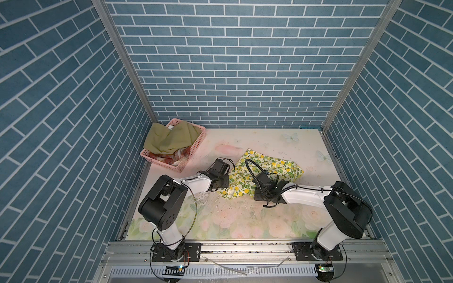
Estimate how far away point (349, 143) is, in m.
1.012
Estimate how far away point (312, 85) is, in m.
1.024
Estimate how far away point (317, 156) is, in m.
1.098
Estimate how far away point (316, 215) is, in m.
0.864
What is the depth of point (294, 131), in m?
1.237
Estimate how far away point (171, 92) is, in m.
1.063
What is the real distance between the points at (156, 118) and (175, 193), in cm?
86.6
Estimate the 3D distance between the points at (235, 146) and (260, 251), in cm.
60.7
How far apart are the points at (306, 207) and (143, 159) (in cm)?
96.6
